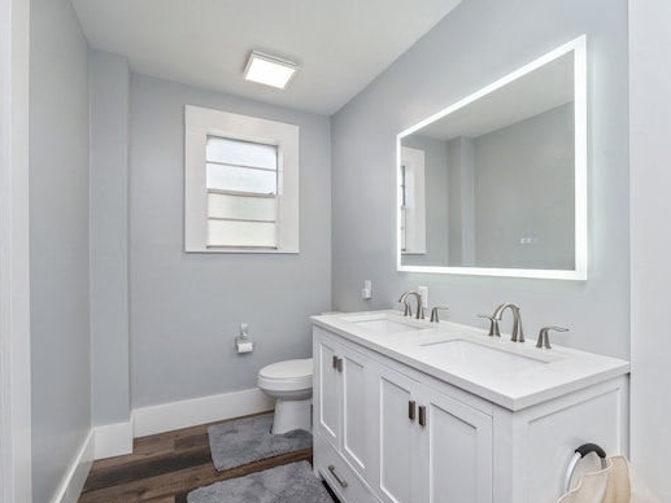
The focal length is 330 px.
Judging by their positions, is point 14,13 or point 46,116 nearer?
point 14,13

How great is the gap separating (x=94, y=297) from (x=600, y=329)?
2648 millimetres

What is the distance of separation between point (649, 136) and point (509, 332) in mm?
858

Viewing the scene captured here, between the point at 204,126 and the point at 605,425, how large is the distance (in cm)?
288

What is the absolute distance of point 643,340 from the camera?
999mm

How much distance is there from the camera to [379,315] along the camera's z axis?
6.66 ft

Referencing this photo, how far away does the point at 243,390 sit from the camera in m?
2.68

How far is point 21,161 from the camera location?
3.81ft

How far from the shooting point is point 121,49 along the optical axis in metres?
2.17

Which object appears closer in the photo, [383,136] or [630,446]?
[630,446]

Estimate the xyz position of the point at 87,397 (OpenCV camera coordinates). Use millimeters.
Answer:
(-1486, 880, 2022)

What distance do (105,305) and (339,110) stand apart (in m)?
2.33

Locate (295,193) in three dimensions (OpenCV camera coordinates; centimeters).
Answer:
(-34, -50, 290)

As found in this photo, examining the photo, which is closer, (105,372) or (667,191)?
(667,191)

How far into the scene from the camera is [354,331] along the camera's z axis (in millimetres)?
1537

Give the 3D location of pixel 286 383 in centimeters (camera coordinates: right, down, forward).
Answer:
(-32, 87, 217)

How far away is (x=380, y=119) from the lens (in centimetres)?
235

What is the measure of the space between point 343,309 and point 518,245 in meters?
1.68

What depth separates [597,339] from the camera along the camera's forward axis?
44.3 inches

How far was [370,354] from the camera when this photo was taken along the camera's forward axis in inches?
54.1

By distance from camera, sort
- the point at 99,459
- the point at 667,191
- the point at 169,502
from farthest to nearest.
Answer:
the point at 99,459 > the point at 169,502 > the point at 667,191

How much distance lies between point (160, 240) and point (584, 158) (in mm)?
2569

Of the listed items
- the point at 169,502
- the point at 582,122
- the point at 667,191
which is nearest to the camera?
the point at 667,191
